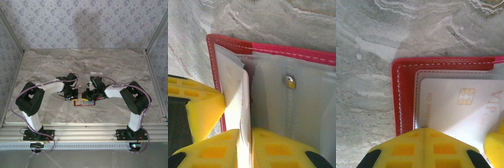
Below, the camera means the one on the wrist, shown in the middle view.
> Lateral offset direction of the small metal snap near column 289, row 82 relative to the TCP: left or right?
right
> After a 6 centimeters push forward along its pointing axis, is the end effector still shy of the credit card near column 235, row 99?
no
